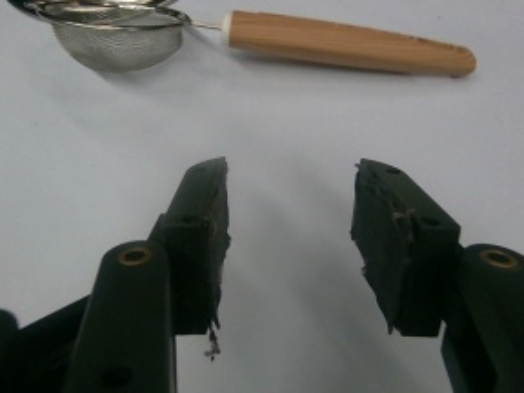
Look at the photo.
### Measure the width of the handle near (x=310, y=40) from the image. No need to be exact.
The handle near (x=310, y=40): about 2 centimeters.

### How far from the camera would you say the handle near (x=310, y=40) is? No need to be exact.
It's about 18 centimeters away.

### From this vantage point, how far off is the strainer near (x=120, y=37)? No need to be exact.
The strainer near (x=120, y=37) sits about 17 centimeters away.

